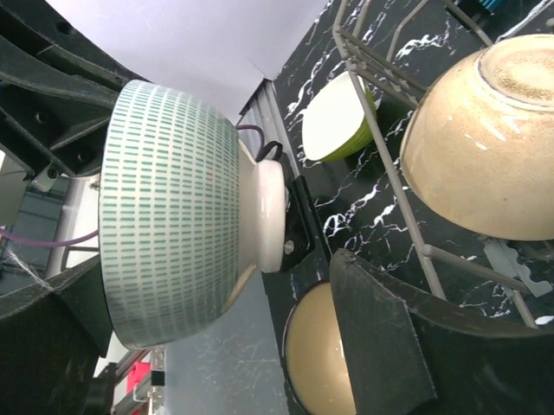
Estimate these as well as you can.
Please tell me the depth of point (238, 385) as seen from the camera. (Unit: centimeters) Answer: 54 cm
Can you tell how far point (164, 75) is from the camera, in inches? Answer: 27 in
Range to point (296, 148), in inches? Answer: 23 in
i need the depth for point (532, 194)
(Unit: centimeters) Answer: 19 cm
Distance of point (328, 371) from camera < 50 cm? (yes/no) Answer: yes
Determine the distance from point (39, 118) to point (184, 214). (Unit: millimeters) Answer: 134 mm
